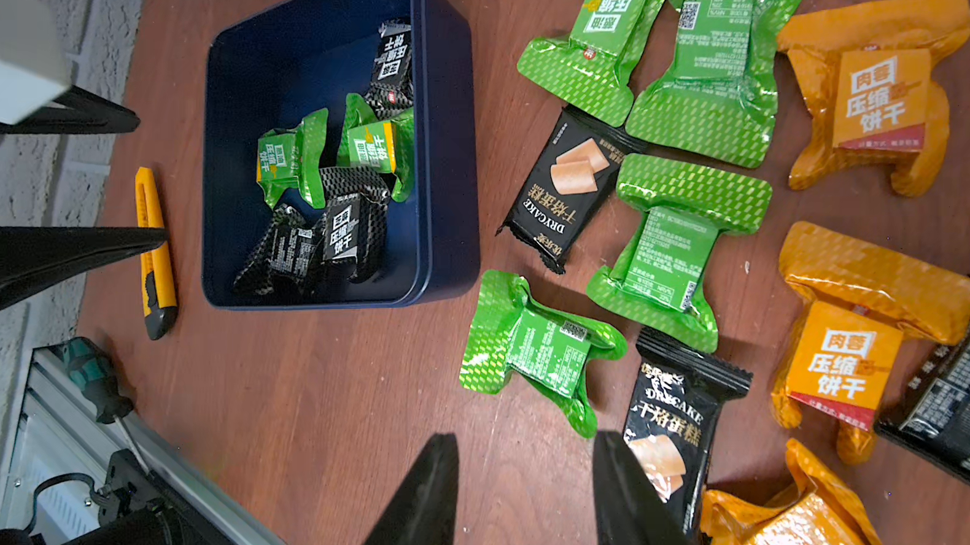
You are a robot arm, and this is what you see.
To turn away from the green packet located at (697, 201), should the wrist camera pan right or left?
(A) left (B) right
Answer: A
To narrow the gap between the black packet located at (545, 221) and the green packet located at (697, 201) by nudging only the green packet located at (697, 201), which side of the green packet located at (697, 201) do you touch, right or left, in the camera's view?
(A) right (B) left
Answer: A
